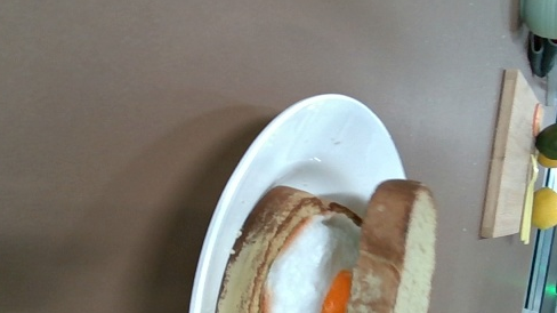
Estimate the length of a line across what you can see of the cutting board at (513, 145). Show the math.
Actual size ≈ 23.4 cm
Edge pixels: (500, 236), (523, 77)
Size in pixels = √((523 − 500)² + (236 − 77)²) = 161 px
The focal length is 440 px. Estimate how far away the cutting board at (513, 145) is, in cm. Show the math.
Depth = focal length × actual size ÷ size in pixels = 440 × 23.4 ÷ 161 = 64.0 cm
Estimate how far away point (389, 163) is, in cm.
23.8
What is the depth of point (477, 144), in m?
0.540
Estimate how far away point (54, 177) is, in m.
0.138
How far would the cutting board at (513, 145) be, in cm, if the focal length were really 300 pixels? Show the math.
Depth = focal length × actual size ÷ size in pixels = 300 × 23.4 ÷ 161 = 43.6 cm
